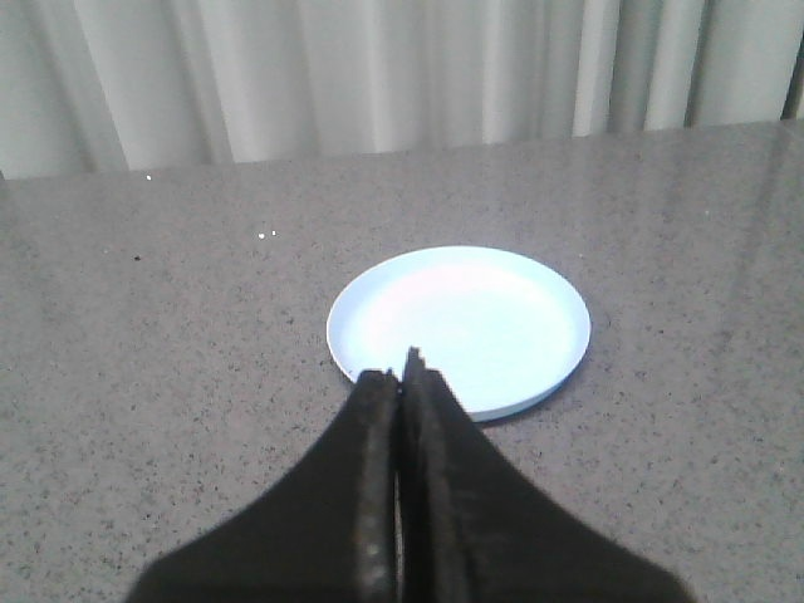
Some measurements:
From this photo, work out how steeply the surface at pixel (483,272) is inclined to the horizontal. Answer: 30 degrees
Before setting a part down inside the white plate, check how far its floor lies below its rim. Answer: 0.7 in
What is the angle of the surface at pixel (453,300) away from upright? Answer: 88 degrees
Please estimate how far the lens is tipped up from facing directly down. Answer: 53 degrees
